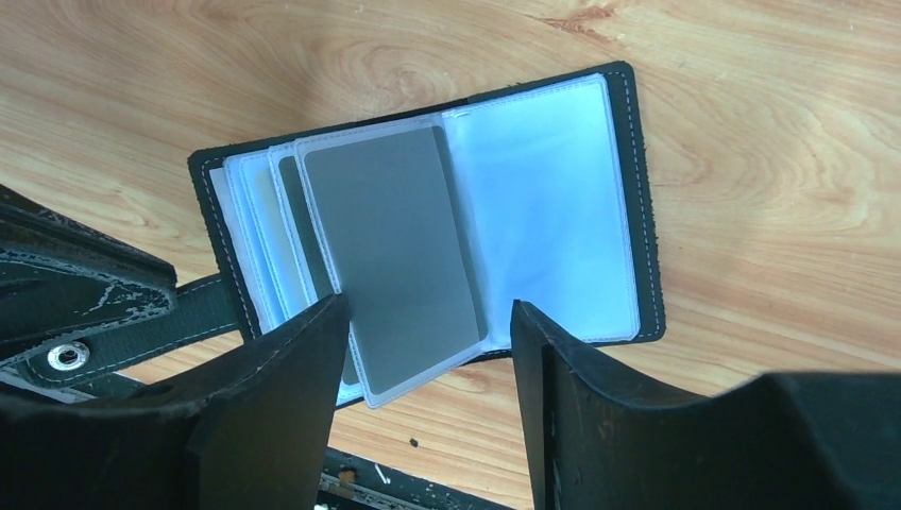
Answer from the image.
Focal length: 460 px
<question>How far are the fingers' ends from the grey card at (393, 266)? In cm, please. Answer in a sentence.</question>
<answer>The grey card at (393, 266) is 2 cm away.</answer>
